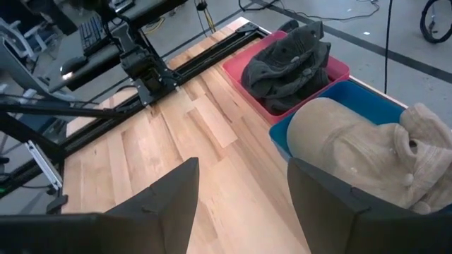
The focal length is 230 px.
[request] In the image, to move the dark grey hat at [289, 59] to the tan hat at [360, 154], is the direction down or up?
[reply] down
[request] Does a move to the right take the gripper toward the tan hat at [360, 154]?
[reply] yes
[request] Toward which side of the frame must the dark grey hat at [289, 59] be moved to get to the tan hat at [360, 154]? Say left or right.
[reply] right
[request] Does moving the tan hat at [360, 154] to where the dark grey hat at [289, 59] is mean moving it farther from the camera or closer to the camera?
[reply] farther
